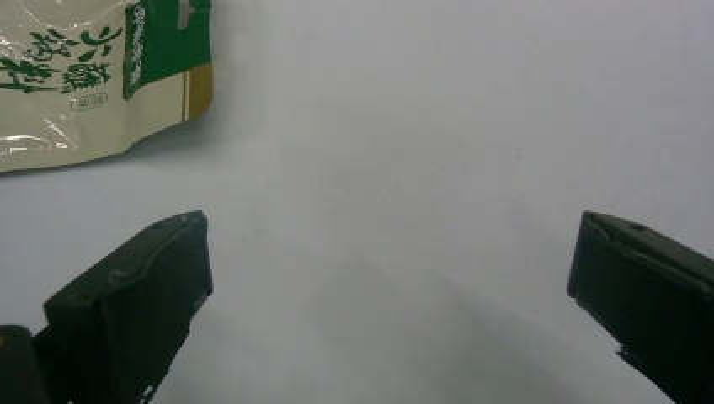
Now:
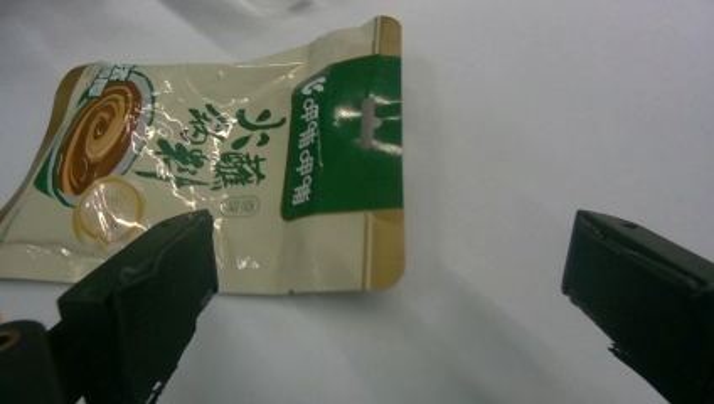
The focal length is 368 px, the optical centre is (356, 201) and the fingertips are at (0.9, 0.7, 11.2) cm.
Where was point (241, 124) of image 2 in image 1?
[85, 42]
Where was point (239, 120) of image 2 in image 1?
[84, 39]
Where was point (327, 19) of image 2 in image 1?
out of view
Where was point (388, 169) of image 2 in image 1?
[199, 39]
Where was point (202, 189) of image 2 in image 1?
[52, 93]
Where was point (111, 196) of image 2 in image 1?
out of view
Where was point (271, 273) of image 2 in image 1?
[118, 139]
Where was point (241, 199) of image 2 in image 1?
[91, 96]
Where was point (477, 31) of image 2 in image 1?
out of view
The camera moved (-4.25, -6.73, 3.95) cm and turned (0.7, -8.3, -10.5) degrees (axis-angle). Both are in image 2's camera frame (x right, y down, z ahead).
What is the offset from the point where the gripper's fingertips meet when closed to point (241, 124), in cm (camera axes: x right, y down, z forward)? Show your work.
In image 1: (85, 42)
Lens distortion: small
Corrected for the turn = (85, 42) rotated by (-0.7, 8.3, 10.5) degrees = (190, 22)
Parallax in y = 22 - 124 = -102 px
Pixels from centre = 22 - 201 = -179 px
Depth = (focal length * move down - pixels from centre * move ahead) / parallax = (368 * (-6.73) - (-179) * 3.95) / (-102) = (-2476.64 - (-707.05)) / (-102) = -1769.59 / (-102) = 17.3 cm
Right of the camera = (x - centre x) * depth / focal length = (241 - 356) * 17.3 / 368 = -5.4 cm
Down from the camera = (y - centre y) * depth / focal length = (124 - 201) * 17.3 / 368 = -3.6 cm
Offset = (right, down, depth) - fingertips = (-5.4, -3.6, 17.3) - (0.9, 0.7, 11.2) = (-6.3, -4.3, 6.1) cm
Would closing now pinch that exact spot? no
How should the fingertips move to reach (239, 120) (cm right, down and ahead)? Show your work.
In image 1: (84, 39)
Lens distortion: small
Corrected for the turn = (84, 39) rotated by (-0.7, 8.3, 10.5) degrees = (189, 19)
Parallax in y = 19 - 120 = -101 px
Pixels from centre = 19 - 201 = -182 px
Depth = (focal length * move down - pixels from centre * move ahead) / parallax = (368 * (-6.73) - (-182) * 3.95) / (-101) = (-2476.64 - (-718.9)) / (-101) = -1757.74 / (-101) = 17.4 cm
Right of the camera = (x - centre x) * depth / focal length = (239 - 356) * 17.4 / 368 = -5.5 cm
Down from the camera = (y - centre y) * depth / focal length = (120 - 201) * 17.4 / 368 = -3.8 cm
Offset = (right, down, depth) - fingertips = (-5.5, -3.8, 17.4) - (0.9, 0.7, 11.2) = (-6.4, -4.5, 6.2) cm
Would closing now pinch that exact spot? no
